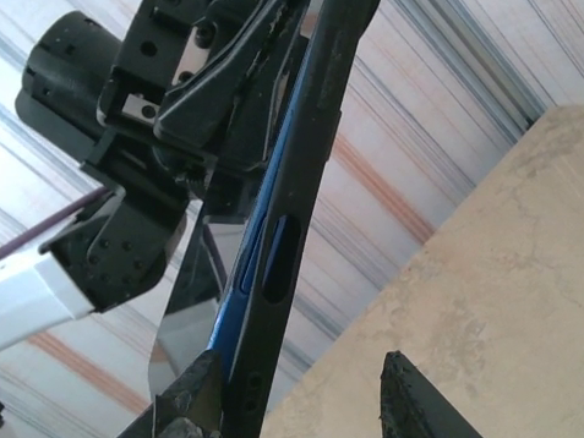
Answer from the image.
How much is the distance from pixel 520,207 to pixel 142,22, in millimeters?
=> That's roughly 564 mm.
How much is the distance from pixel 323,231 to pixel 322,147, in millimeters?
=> That's roughly 684 mm.
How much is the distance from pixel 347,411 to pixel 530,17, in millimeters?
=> That's roughly 561 mm.
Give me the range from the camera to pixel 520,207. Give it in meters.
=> Somewhere near 0.626 m.
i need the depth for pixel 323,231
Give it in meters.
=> It's 0.782 m away.
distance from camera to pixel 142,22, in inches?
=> 7.9 in or so.
